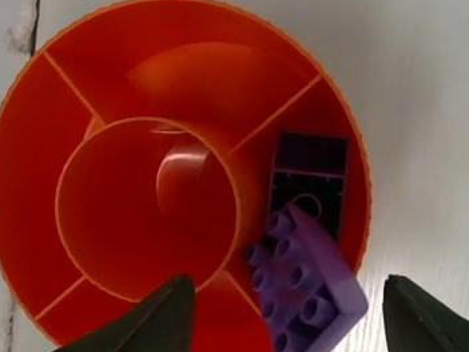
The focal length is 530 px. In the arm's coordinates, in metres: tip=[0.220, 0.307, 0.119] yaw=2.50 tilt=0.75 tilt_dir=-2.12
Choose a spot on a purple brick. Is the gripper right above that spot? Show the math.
Purple brick: at (309, 292)
Where the gripper would land: (295, 266)
Error right in the picture ≈ 0.005 m
Error up in the picture ≈ -0.006 m
Picture right, in the arm's axes = (cos(yaw), sin(yaw)) = (cos(2.50), sin(2.50)) = (-0.801, 0.598)
Picture up, in the arm's axes = (-sin(yaw), cos(yaw)) = (-0.598, -0.801)
Move = error right * picture right + error up * picture up = 0.005 * (-0.801, 0.598) + (-0.006) * (-0.598, -0.801) = (0.000, 0.008) m
New position = tip + move = (0.220, 0.307) + (0.000, 0.008) = (0.220, 0.315) m
Length of the move = sqrt(0.000^2 + 0.008^2) = 0.008 m
Lined up (within 0.02 m)? 0.008 < 0.02, so yes
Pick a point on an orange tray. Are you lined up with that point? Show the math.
Orange tray: at (136, 129)
Where the gripper would land: (295, 266)
Error right in the picture ≈ -0.057 m
Error up in the picture ≈ 0.048 m
Picture right, in the arm's axes = (cos(yaw), sin(yaw)) = (cos(2.50), sin(2.50)) = (-0.801, 0.598)
Picture up, in the arm's axes = (-sin(yaw), cos(yaw)) = (-0.598, -0.801)
Move = error right * picture right + error up * picture up = -0.057 * (-0.801, 0.598) + 0.048 * (-0.598, -0.801) = (0.017, -0.073) m
New position = tip + move = (0.220, 0.307) + (0.017, -0.073) = (0.237, 0.234) m
Length of the move = sqrt(0.017^2 + (-0.073)^2) = 0.075 m
Lined up (within 0.02 m)? 0.075 >= 0.02, so no
